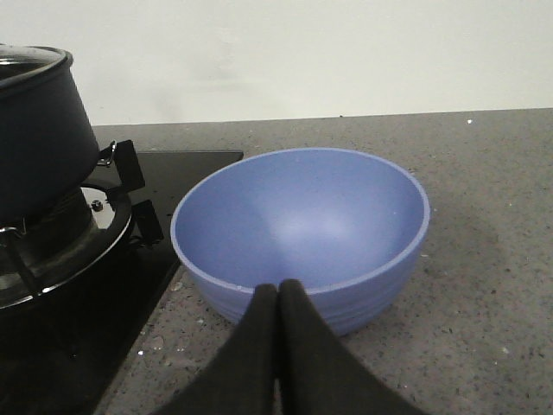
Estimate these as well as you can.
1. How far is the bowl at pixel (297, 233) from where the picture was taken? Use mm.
319 mm
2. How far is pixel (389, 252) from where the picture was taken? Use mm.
270 mm
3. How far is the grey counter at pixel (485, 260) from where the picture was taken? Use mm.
294 mm
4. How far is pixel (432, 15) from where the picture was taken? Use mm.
477 mm
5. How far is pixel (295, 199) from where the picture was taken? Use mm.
320 mm
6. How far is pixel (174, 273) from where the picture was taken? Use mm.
320 mm
